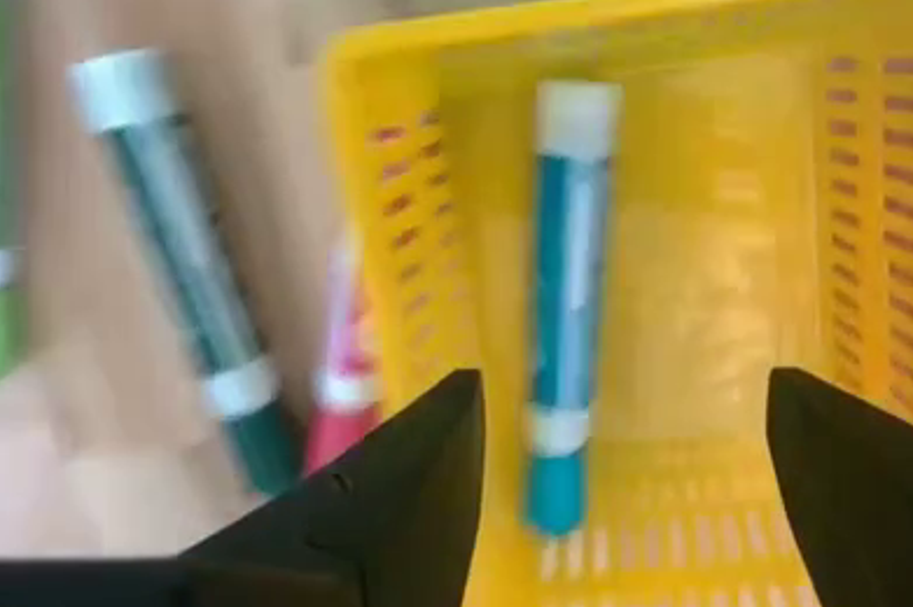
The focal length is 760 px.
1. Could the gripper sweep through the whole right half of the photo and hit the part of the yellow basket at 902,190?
Yes.
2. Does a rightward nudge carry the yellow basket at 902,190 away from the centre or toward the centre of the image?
Away from the centre.
